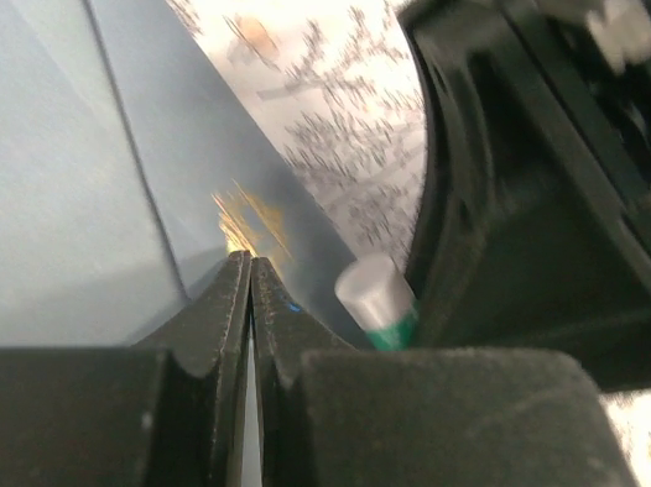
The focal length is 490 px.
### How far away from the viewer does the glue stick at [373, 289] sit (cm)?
The camera is 13.8 cm from the glue stick at [373, 289].

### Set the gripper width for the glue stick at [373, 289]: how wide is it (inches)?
Close to 0.7 in.

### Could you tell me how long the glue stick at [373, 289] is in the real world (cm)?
Best guess, 2.8 cm.

